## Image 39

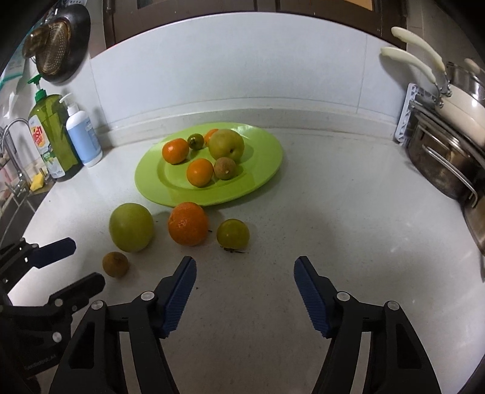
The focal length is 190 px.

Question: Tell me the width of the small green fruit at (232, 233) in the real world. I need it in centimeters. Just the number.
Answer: 3.0

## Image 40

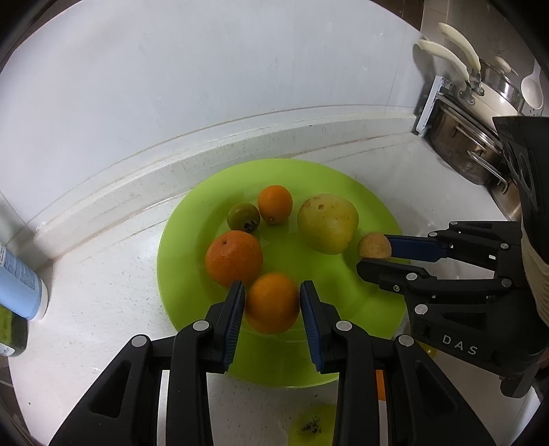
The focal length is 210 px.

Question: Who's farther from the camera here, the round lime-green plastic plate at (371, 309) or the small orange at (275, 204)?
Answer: small orange

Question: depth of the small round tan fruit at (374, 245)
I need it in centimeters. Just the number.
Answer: 14.2

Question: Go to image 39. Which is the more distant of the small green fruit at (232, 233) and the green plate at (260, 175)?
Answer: green plate

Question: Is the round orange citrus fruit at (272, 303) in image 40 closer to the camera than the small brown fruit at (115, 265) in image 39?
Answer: Yep.

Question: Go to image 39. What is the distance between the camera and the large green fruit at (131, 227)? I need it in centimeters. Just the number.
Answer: 14.8

